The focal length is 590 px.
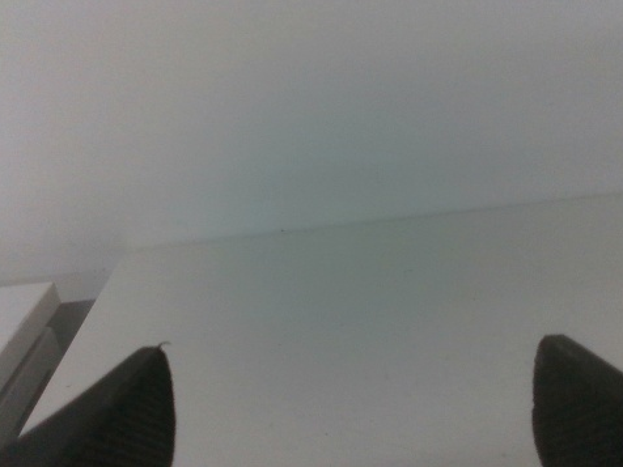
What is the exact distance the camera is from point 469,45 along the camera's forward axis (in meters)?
0.56

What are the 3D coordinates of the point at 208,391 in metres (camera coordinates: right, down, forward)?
(-0.071, 0.110, 0.416)

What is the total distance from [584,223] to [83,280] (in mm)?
536

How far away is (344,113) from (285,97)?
0.06 meters

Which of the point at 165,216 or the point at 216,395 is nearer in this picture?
the point at 216,395

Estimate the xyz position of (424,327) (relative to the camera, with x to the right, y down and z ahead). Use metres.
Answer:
(0.087, 0.073, 0.451)

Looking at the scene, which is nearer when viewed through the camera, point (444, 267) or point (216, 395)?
point (216, 395)

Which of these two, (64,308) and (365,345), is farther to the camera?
(64,308)

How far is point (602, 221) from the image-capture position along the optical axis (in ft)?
1.89

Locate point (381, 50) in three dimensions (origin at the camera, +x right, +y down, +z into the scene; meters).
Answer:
(0.067, -0.175, 0.564)

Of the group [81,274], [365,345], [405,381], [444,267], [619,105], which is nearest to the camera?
[405,381]

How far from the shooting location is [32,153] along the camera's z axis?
60.6 centimetres

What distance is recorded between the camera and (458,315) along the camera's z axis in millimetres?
460

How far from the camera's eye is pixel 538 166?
2.026 ft

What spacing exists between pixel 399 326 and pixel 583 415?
0.36m

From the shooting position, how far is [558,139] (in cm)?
60.5

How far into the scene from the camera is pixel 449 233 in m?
0.59

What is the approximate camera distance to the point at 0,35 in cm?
55.7

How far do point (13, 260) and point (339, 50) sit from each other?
1.362 feet

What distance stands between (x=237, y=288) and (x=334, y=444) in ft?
0.71

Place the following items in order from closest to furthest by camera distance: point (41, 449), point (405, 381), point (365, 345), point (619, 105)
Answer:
point (41, 449) < point (405, 381) < point (365, 345) < point (619, 105)

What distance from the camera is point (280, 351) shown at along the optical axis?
44.7 centimetres

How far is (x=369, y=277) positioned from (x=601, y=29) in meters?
0.33
